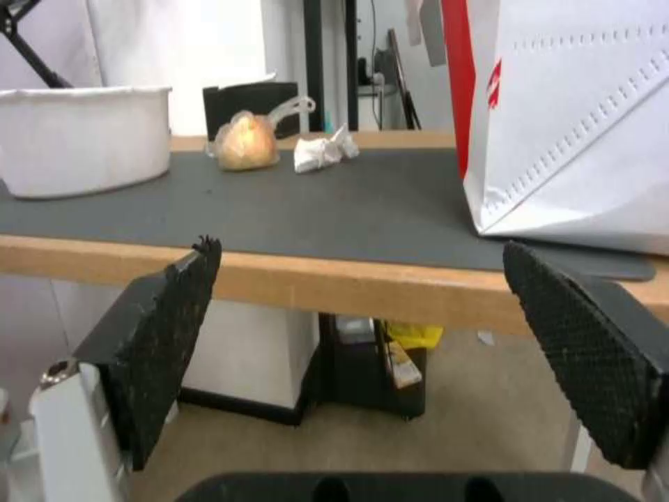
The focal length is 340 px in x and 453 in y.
When the surface at (290, 40) and the ball near (244, 143) are compared by distance to the camera, the closer is the ball near (244, 143).
The camera is separated from the surface at (365, 374) by 129.2 centimetres.
Measured in 3D, the distance from the ball near (244, 143) to the surface at (148, 400) is 42.9 centimetres.
The camera depth at the surface at (504, 50) is 22.0 centimetres.
The segment joining the surface at (504, 50) and the surface at (128, 328) has a length of 24.0 centimetres.
The surface at (346, 349) and the surface at (290, 40) sit about 89.0 centimetres from each other.
In this photo, of the surface at (128, 328) and the surface at (346, 349), the more distant one is the surface at (346, 349).
Of the surface at (148, 400) and the surface at (35, 101), the one nearer the lens is the surface at (148, 400).
